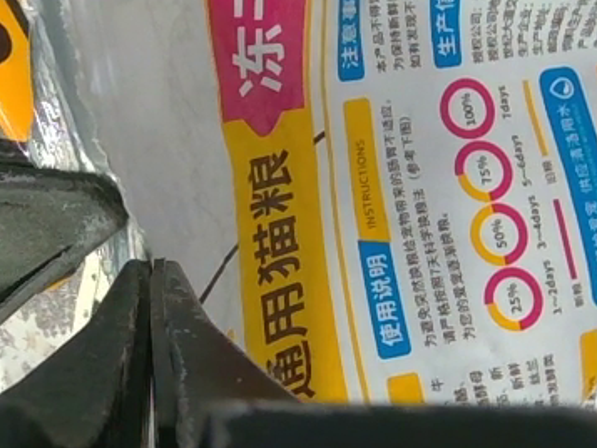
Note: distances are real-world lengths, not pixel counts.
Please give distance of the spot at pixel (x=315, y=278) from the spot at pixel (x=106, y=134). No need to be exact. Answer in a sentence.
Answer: The Euclidean distance from the spot at pixel (x=315, y=278) to the spot at pixel (x=106, y=134) measures 3 inches.
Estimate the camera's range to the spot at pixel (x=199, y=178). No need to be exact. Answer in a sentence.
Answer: The camera sees the spot at pixel (x=199, y=178) at a depth of 7 inches.
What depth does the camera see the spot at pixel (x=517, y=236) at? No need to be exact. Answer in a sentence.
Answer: The depth of the spot at pixel (x=517, y=236) is 9 inches.
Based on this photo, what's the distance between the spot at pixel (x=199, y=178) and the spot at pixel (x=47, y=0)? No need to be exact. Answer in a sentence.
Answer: Between the spot at pixel (x=199, y=178) and the spot at pixel (x=47, y=0), the distance is 2 inches.
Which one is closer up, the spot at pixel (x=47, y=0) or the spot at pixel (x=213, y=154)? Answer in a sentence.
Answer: The nearer to the camera, of the spot at pixel (x=47, y=0) and the spot at pixel (x=213, y=154), is the spot at pixel (x=47, y=0).
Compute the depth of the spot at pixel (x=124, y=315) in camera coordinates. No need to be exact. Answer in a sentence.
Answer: The distance from the camera to the spot at pixel (x=124, y=315) is 4 inches.
